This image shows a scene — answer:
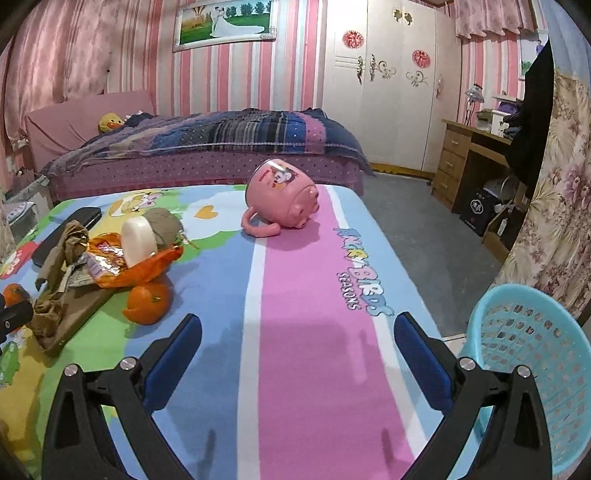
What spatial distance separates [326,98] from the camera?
6.527 ft

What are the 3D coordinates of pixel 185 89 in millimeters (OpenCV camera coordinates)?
(-1423, -1949, 2354)

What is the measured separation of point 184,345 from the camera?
86 millimetres

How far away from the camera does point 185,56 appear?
6.853 ft

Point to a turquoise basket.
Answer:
(545,358)

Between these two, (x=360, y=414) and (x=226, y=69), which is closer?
(x=360, y=414)

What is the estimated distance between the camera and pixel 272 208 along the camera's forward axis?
0.274 metres

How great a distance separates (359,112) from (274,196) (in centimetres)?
227.1

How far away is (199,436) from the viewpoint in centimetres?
9.8

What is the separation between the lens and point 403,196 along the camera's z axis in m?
1.819

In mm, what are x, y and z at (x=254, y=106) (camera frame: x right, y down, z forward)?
(-505, -1651, 2550)

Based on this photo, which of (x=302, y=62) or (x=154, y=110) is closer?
(x=302, y=62)

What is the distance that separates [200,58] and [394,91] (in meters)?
2.325

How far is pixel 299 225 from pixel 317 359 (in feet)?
0.569

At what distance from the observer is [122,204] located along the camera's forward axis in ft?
1.102

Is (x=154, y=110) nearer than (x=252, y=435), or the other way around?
(x=252, y=435)

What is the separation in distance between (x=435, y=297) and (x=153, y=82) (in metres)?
3.709

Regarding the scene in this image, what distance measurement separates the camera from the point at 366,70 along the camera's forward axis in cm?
181.3
